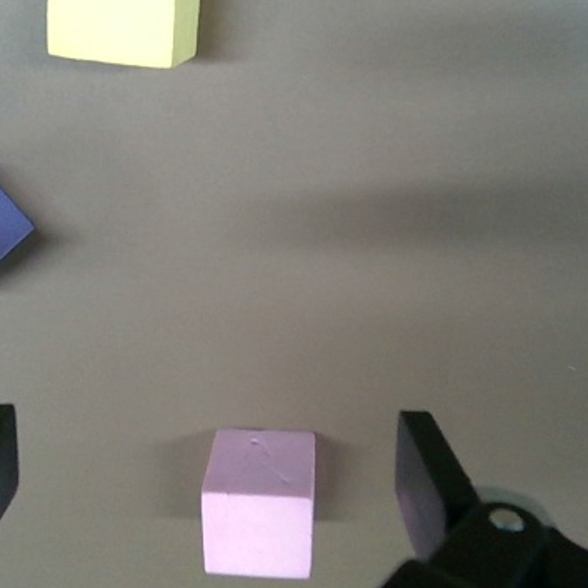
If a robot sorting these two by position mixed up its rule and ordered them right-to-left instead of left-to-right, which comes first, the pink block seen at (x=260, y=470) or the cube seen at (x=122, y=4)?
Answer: The pink block.
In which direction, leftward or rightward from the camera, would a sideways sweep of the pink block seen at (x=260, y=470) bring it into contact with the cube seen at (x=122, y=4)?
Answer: Leftward.
